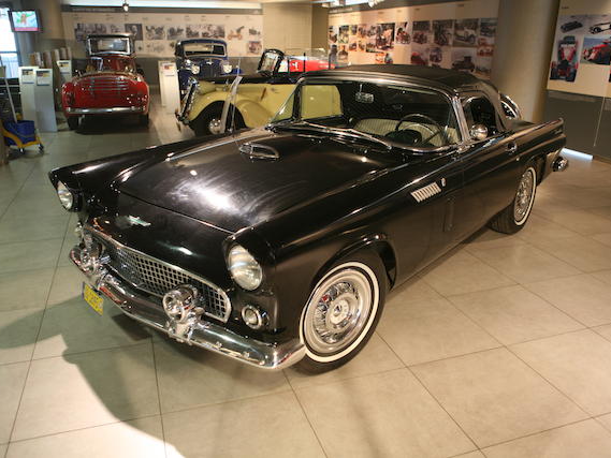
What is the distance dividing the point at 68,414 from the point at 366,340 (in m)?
1.51

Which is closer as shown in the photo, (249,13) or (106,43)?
(106,43)

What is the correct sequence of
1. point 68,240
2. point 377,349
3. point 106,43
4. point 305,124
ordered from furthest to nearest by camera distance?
point 106,43
point 68,240
point 305,124
point 377,349

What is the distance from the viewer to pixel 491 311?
3.26 meters

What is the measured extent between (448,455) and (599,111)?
6.94 meters

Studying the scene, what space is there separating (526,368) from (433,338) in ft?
1.70

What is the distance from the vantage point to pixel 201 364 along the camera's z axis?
105 inches

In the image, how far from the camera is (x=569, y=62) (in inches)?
299

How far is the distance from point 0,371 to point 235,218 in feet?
4.95

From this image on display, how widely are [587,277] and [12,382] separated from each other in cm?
382

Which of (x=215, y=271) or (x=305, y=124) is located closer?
(x=215, y=271)

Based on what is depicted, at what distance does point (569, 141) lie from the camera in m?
7.89

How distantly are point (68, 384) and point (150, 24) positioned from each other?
1545 cm

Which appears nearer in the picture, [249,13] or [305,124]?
[305,124]

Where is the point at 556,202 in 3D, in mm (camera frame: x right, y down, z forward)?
(2772, -296, 5518)

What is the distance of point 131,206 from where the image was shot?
2.62 meters

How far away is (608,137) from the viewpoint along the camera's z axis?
7272 millimetres

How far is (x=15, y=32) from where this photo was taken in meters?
15.0

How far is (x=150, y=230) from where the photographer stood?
2.43 m

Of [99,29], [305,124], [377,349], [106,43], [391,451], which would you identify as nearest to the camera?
[391,451]

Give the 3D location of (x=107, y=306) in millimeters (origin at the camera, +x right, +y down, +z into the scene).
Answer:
(-1275, 499, 3250)

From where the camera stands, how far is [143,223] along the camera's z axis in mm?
2475

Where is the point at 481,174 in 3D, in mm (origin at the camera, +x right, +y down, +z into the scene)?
(1181, -367, 3358)
